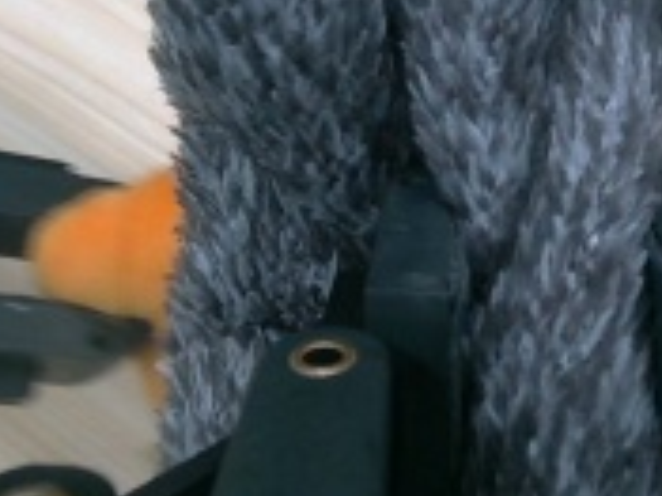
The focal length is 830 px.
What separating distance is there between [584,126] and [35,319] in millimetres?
92

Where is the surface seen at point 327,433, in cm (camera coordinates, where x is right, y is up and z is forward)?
(0.0, -1.4, 6.4)

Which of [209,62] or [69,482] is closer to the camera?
[69,482]

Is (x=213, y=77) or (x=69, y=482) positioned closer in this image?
(x=69, y=482)

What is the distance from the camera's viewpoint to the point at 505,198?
0.084m

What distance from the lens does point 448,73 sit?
3.31 inches

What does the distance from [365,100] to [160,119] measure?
0.160m

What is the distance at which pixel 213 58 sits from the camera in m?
0.089

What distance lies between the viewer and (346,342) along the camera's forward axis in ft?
0.243

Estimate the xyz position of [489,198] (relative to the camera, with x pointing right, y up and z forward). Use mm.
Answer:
(17, 5, 84)

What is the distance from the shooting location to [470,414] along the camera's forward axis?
8.1 centimetres

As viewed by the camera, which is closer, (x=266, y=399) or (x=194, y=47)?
(x=266, y=399)

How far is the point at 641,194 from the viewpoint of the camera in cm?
8.0

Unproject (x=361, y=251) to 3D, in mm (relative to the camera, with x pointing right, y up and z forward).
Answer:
(4, 0, 94)

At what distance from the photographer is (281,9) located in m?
0.085

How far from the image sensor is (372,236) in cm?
9.4

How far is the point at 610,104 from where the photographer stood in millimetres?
81

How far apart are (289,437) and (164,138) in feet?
0.605

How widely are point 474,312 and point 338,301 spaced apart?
1.5cm

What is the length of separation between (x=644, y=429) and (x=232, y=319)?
4.6cm
